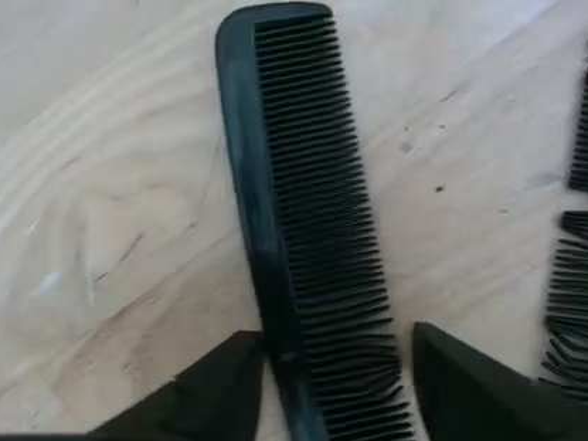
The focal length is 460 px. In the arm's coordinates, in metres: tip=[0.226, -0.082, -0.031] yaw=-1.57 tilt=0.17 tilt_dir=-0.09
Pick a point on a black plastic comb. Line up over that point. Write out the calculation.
Black plastic comb: at (286, 114)
Going straight down, the gripper lands at: (335, 340)
Offset right in the image ≈ -0.011 m
Offset up in the image ≈ 0.051 m
Image right, in the arm's axes = (cos(yaw), sin(yaw)) = (cos(-1.57), sin(-1.57)) = (0.001, -1.000)
Image up, in the arm's axes = (-sin(yaw), cos(yaw)) = (1.000, 0.001)
Move = offset right · image right + offset up · image up = -0.011 · (0.001, -1.000) + 0.051 · (1.000, 0.001) = (0.051, 0.011) m
Goal = tip + move = (0.226, -0.082) + (0.051, 0.011) = (0.277, -0.071) m
Length of the move = √(0.051² + 0.011²) = 0.052 m
Lined up before moving (within 0.02 m)? 0.052 ≥ 0.02, so no
